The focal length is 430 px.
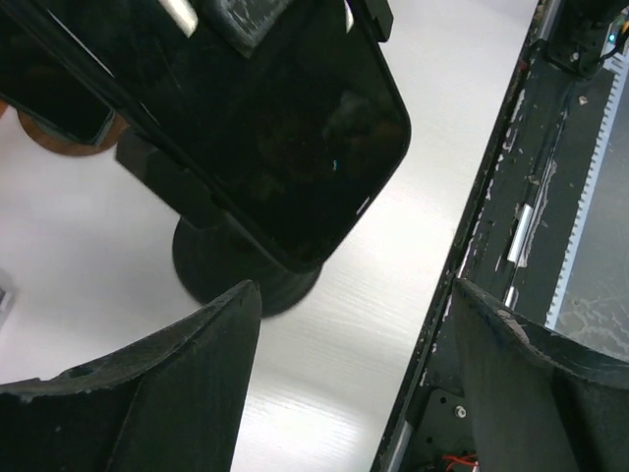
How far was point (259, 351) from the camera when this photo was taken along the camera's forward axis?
40.5cm

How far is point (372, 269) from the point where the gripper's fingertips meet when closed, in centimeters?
28.5

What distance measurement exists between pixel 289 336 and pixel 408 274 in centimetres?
13.5

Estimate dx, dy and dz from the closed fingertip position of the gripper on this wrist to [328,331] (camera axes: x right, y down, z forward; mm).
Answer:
(1, 75, 267)

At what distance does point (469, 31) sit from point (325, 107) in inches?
17.55

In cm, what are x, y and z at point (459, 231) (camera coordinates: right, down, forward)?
(15.8, -0.5, 44.8)

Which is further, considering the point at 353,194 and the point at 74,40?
the point at 353,194

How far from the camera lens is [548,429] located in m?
0.069

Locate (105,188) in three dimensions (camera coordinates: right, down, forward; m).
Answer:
(-0.190, -0.044, 0.410)

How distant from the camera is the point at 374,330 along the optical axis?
0.422m

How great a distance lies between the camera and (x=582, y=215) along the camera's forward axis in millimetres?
466

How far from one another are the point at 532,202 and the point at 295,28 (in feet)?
1.402

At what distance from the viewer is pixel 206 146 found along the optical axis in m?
0.113

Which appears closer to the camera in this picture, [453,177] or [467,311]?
[467,311]

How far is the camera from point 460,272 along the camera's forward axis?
44.0 cm

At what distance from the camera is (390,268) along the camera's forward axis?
432 mm

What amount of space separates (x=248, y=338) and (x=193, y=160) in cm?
5.6

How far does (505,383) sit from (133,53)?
0.363 feet

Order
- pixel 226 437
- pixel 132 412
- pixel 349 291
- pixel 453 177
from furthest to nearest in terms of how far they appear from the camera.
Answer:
pixel 453 177
pixel 349 291
pixel 226 437
pixel 132 412

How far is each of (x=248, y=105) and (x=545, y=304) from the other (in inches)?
17.33

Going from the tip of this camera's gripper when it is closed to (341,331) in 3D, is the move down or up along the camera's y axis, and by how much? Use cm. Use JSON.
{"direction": "down", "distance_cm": 7.5}

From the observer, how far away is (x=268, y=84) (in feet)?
0.386

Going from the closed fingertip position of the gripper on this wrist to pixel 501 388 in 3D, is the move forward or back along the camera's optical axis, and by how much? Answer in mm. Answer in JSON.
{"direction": "back", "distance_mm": 56}

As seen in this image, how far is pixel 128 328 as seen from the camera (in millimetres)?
395

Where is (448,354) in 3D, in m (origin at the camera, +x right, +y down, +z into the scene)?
(0.139, 0.123, 0.426)

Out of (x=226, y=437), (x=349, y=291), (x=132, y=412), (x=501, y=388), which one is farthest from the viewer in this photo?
(x=349, y=291)

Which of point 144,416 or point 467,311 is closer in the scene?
point 144,416
